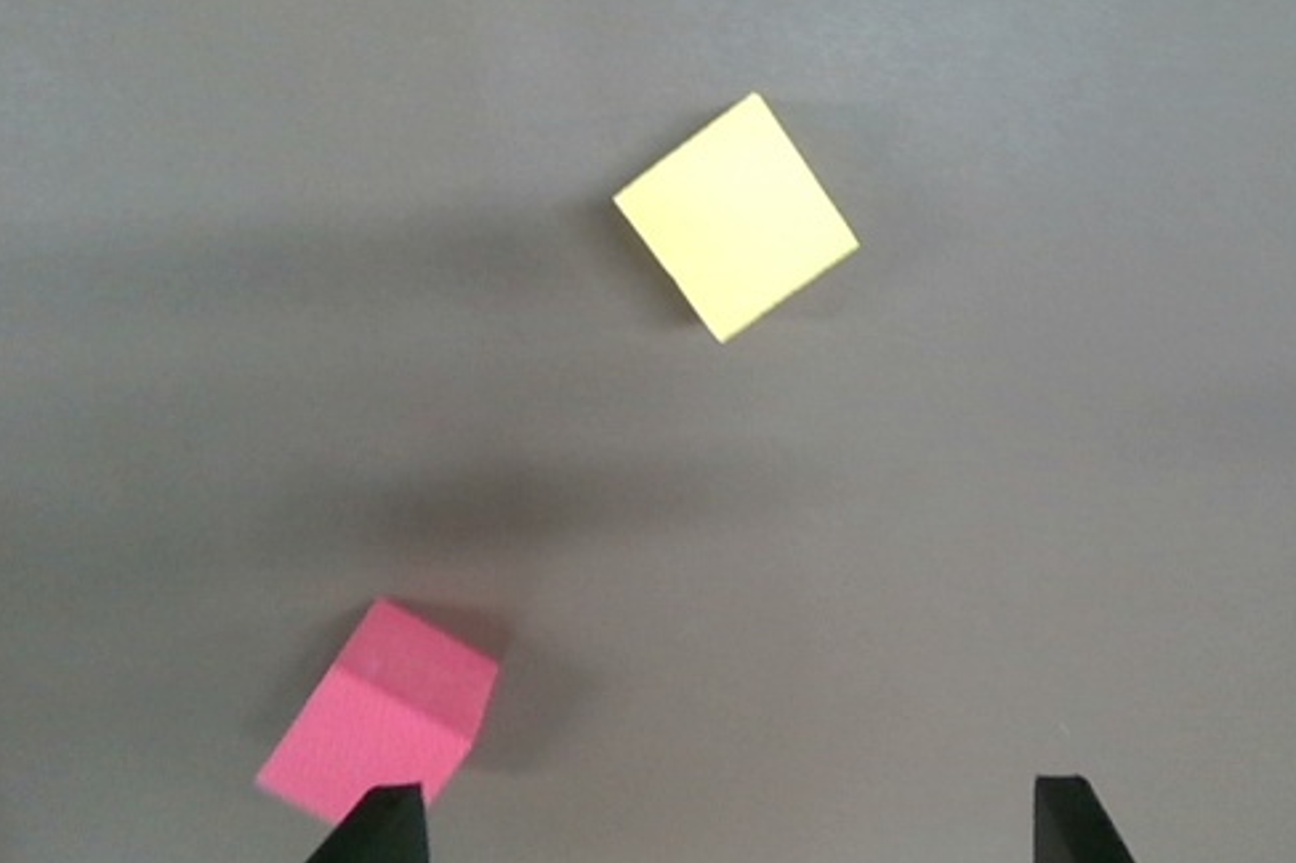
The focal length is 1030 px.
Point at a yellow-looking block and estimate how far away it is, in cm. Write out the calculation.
Position in the image: (730, 211)
Endpoints: (685, 145), (790, 292)
Size in the image = √((790 - 685)² + (292 - 145)²) = 181 px
Real size ≈ 6.1 cm
Depth = focal length × real size / size in the image = 1030 × 6.1 / 181 = 34.7 cm
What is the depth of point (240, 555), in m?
0.426
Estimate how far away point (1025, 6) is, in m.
0.399
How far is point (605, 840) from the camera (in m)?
0.480
